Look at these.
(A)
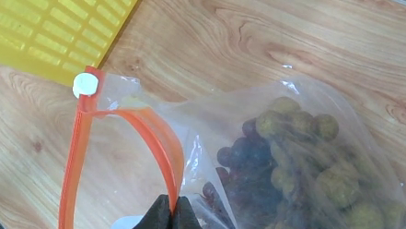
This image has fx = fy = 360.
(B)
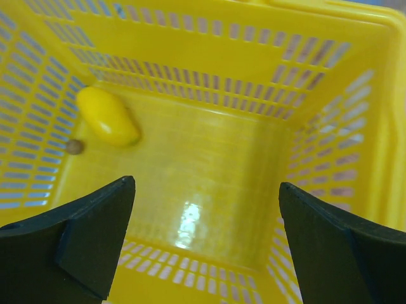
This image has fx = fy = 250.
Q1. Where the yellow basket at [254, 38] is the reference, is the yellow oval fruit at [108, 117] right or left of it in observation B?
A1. left

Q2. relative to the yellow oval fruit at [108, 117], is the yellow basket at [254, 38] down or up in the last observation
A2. up

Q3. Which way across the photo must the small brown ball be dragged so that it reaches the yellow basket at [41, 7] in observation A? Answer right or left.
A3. left

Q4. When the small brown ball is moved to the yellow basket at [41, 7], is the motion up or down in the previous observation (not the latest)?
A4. up

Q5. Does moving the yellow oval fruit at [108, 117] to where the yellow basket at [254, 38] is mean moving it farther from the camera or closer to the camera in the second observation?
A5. closer

